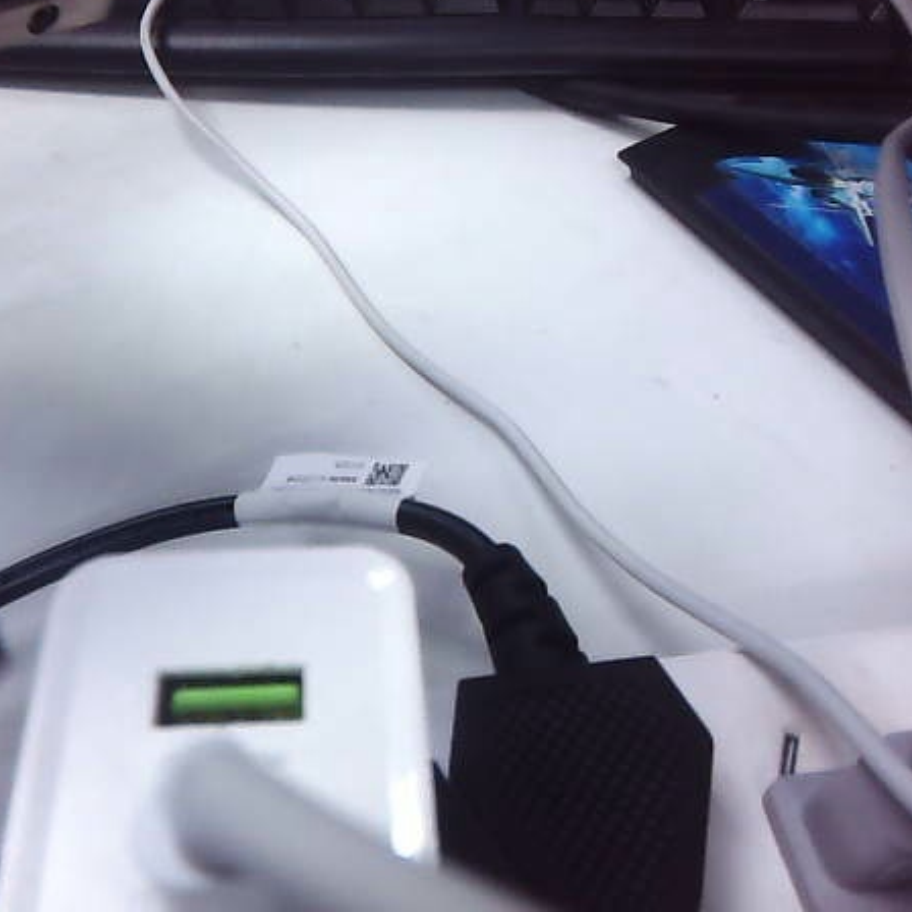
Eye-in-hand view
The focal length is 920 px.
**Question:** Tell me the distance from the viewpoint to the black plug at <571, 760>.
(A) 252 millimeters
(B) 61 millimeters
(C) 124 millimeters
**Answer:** (C) 124 millimeters

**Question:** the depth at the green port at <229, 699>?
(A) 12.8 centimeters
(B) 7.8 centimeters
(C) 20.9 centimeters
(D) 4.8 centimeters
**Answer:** (B) 7.8 centimeters

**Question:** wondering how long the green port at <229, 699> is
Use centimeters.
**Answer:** 1.2 centimeters.

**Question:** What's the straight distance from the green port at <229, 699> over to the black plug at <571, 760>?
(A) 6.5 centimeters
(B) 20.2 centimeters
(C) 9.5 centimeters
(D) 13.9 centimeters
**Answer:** (A) 6.5 centimeters

